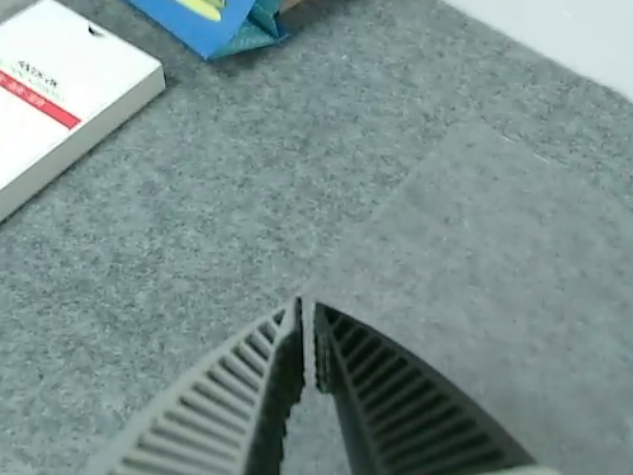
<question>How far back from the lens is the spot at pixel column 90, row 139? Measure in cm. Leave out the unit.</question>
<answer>35.3</answer>
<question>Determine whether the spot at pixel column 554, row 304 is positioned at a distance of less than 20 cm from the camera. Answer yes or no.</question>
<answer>no</answer>
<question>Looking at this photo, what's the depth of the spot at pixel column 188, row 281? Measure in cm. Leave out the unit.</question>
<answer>31.7</answer>
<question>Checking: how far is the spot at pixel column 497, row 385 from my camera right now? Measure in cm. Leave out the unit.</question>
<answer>30.0</answer>
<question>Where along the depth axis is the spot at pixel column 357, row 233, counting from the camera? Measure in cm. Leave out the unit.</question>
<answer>34.3</answer>
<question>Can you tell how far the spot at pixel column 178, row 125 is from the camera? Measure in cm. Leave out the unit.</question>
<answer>37.4</answer>
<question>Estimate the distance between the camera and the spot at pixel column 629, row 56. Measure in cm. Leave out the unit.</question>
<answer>40.9</answer>
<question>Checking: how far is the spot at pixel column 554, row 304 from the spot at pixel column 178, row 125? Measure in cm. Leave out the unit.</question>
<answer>25.8</answer>
